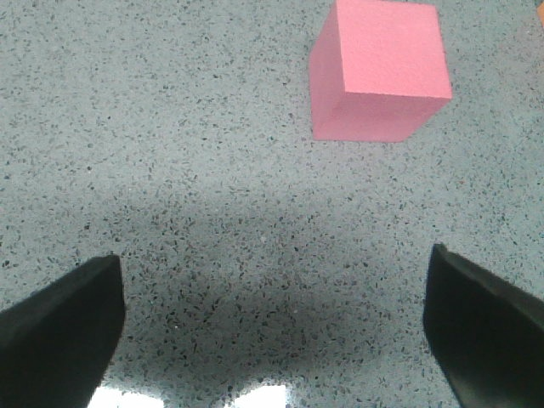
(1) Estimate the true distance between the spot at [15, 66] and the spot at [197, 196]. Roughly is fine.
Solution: 13 centimeters
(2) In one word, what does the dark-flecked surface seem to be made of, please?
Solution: Stone
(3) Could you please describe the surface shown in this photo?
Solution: A grey, dark-speckled surface
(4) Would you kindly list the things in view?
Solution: There is a pink block, a bit of something orange at the top right corner, and two dark gripper fingers at the bottom.
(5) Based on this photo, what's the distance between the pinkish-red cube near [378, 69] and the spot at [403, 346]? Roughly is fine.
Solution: 15 centimeters
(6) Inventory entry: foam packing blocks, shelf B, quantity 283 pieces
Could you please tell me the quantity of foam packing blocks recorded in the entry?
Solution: The entry records 283 pieces.
